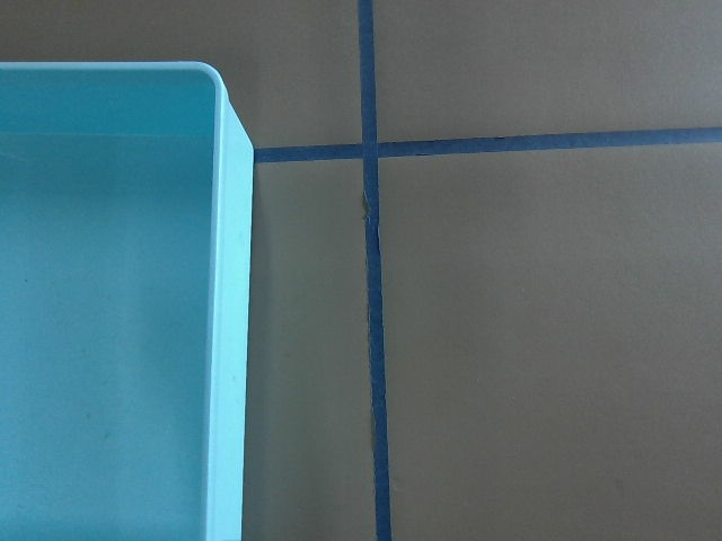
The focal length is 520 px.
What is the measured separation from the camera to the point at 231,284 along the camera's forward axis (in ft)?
1.041

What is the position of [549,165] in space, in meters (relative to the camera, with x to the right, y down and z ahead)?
(0.131, -0.073, 0.366)

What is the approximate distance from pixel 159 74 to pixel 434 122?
185 millimetres

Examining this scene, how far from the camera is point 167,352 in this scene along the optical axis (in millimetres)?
366

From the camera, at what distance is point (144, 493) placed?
36.3cm

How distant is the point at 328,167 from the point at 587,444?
10.36 inches

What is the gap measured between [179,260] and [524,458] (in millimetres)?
276

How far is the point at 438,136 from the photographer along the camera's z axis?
1.210ft

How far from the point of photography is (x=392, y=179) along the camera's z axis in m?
0.369

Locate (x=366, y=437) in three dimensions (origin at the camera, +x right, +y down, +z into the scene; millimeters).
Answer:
(3, 118, 363)

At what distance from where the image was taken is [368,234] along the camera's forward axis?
1.207 feet

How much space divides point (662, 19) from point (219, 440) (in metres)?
0.408

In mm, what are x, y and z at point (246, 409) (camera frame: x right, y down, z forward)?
(-81, 99, 365)

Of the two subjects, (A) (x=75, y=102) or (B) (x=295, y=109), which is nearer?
(A) (x=75, y=102)

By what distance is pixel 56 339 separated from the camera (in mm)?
369

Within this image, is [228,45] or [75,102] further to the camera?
[228,45]

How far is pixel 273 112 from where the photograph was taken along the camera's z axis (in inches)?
14.67

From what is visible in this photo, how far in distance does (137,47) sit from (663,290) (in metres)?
0.411

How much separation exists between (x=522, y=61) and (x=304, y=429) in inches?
11.89

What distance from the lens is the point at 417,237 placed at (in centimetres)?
36.7

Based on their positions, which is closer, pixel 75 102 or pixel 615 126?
pixel 75 102
